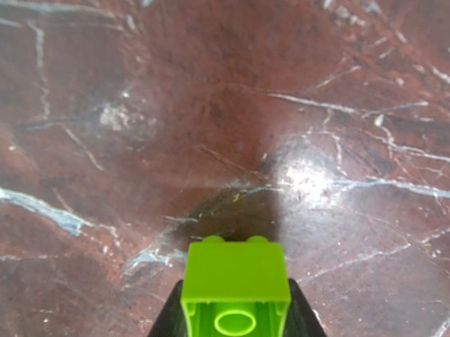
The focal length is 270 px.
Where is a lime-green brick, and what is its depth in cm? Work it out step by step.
Pixel: (234, 289)
Edges: (181, 297), (290, 298)
Size in the image = √((290 - 181)² + (298 - 297)²) = 109 px
Physical size ≈ 3.1 cm
Distance = focal length · physical size / size in the image = 270 · 3.1 / 109 = 7.7 cm
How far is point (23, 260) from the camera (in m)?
0.105
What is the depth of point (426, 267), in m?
0.111
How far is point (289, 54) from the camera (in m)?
0.070
